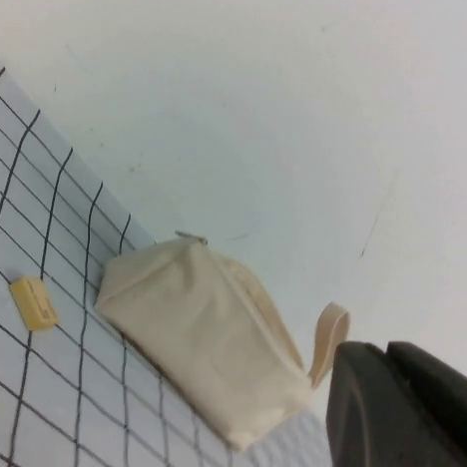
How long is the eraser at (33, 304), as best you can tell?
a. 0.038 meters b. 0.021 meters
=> a. 0.038 meters
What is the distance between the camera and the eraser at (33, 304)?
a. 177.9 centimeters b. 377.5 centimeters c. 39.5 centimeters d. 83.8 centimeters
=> c. 39.5 centimeters
